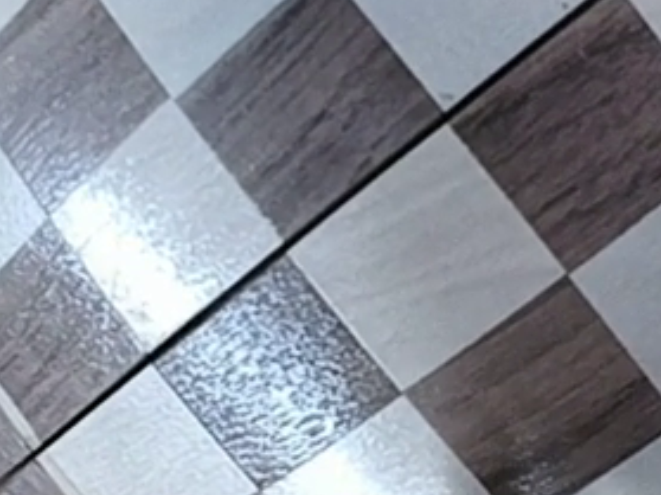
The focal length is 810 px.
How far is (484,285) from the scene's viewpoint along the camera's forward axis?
11.4cm

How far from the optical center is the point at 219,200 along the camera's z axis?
12.1cm

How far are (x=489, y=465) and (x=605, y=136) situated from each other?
0.05 metres

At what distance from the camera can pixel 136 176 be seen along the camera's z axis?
0.405ft

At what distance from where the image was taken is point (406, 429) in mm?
121

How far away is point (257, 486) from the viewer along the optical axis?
129 mm

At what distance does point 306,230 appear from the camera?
0.12 m

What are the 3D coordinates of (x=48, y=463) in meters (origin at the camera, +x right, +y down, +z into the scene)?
(-0.052, 0.040, 0.139)

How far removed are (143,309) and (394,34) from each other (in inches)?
2.30

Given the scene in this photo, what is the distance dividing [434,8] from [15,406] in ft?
0.33

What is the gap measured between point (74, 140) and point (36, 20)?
0.84 inches

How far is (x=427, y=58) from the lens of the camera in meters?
0.11

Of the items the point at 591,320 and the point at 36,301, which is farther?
the point at 36,301

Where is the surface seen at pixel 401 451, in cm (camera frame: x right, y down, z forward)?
(1.1, 3.2, 12.2)

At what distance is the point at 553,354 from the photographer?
0.11 m

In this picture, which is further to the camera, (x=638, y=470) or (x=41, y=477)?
(x=41, y=477)

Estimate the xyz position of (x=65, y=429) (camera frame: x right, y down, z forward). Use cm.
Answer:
(-4.8, 3.3, 13.7)

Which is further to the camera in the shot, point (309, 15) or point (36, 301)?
point (36, 301)

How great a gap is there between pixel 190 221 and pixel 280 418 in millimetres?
34

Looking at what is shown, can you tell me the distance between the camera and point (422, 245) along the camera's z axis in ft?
0.38

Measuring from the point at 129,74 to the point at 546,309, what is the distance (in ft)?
0.24
